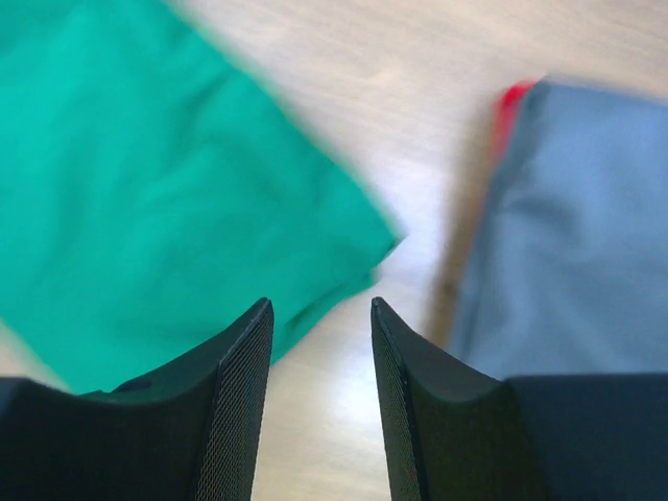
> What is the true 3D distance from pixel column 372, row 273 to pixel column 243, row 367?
15.4 cm.
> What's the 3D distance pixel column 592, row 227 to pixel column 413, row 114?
11.0 cm.
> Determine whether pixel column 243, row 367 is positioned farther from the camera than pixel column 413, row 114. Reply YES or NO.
NO.
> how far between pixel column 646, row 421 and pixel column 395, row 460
5.7 cm.
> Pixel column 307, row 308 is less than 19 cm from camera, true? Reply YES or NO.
NO.
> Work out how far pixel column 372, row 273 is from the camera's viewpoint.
24.4 cm.
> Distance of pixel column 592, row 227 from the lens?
19.4 cm.
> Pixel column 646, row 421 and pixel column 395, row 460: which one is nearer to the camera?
Pixel column 646, row 421.
